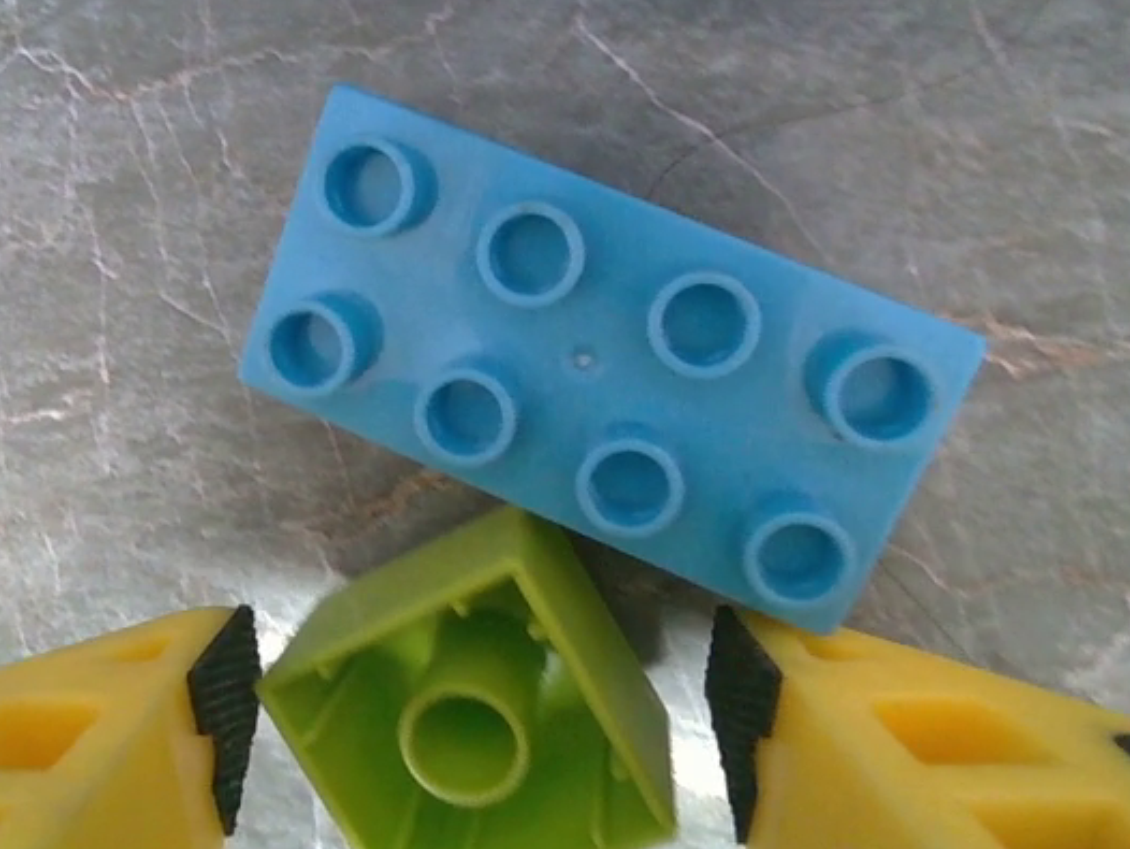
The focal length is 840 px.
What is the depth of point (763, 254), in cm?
7.5
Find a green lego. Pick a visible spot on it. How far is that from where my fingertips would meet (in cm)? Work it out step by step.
Where the fingertips would meet: at (482, 644), depth: about 9.3 cm
Green lego: at (490, 628), depth: about 9.2 cm
Ahead = object depth - fingertip depth = 9.2 - 9.3 = -0.1 cm
Right of the fingertips: about 0.1 cm
Down from the fingertips: about -0.2 cm
Straight-line distance = sqrt(ahead^2 + right^2 + down^2) = sqrt((-0.1)^2 + 0.1^2 + (-0.2)^2) = 0.2 cm
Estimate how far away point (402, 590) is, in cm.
9.0
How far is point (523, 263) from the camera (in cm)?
7.9
